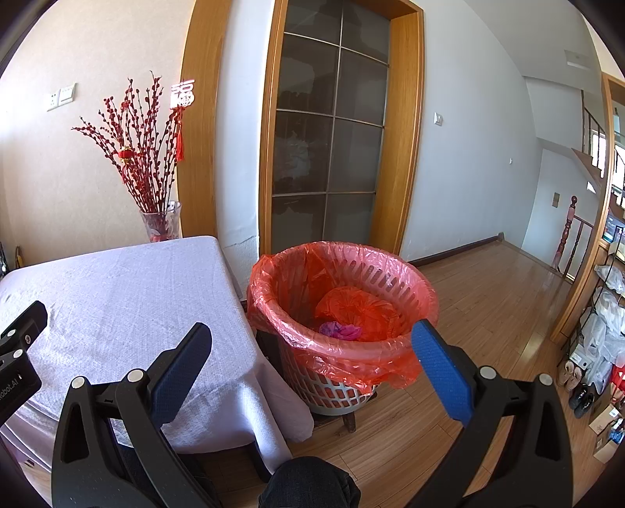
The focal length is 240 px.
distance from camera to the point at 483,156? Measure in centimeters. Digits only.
184.4
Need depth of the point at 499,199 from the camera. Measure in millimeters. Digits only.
2414
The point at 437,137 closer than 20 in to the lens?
Nope.
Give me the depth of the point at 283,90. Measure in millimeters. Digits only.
1125
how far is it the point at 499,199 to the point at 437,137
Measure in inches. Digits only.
72.4
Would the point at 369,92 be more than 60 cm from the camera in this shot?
Yep.
